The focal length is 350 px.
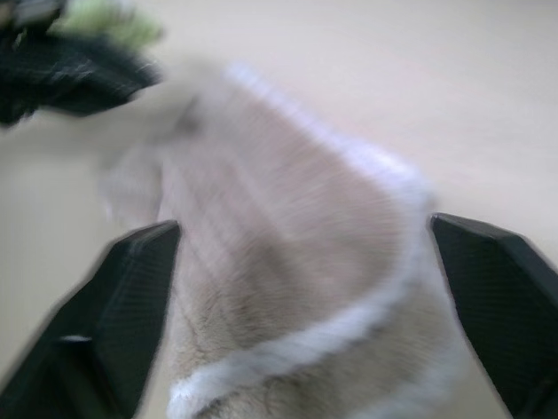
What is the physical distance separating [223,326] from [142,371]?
0.08 metres

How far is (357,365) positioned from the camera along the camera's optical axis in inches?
4.95

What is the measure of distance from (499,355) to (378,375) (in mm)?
58

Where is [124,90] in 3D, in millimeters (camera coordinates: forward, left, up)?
(163, 73, 57)

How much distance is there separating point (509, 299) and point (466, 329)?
0.02 metres

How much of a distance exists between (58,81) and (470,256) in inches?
6.68

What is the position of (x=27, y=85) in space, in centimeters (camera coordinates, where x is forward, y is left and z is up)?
(14.7, 10.9, 5.4)

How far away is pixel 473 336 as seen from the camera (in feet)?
0.26

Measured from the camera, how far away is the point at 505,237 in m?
0.07

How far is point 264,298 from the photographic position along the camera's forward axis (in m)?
0.15

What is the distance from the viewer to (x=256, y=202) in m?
0.19

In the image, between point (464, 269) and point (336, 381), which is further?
point (336, 381)

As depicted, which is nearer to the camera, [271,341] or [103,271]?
[103,271]

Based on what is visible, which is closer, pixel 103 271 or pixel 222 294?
pixel 103 271

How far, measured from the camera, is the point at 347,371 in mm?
125

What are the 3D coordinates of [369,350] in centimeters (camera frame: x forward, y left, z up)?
(12.8, -3.3, -5.1)

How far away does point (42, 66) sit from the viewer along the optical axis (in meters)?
0.15

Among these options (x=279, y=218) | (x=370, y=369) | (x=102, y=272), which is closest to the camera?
(x=102, y=272)

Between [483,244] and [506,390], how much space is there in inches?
1.15

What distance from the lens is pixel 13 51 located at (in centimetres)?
15.1

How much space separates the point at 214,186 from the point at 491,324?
0.518ft

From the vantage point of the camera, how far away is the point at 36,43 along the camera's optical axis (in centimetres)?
15.7

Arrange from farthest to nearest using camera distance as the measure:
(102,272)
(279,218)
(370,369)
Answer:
(279,218) → (370,369) → (102,272)
